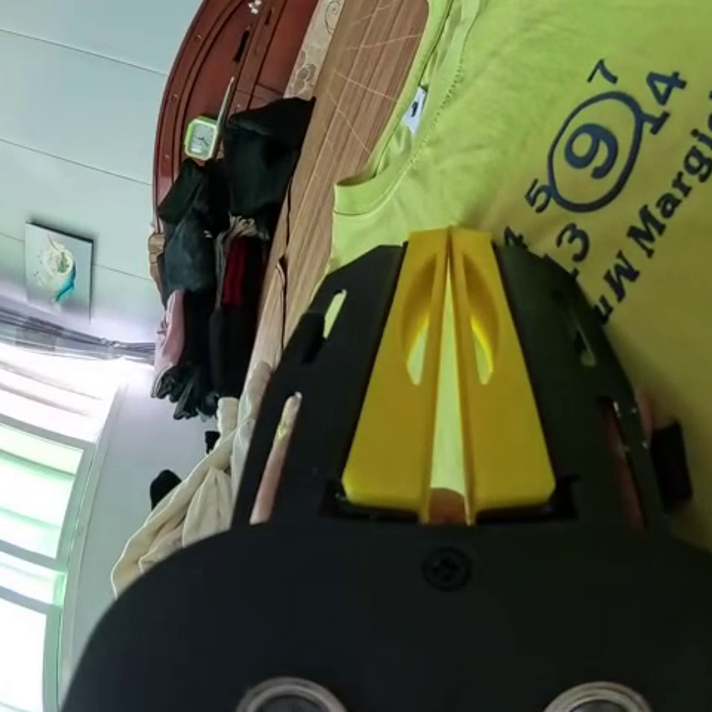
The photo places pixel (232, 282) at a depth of 1.23 m.
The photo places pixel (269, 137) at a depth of 1.13 m.
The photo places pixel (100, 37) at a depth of 1.30 m.
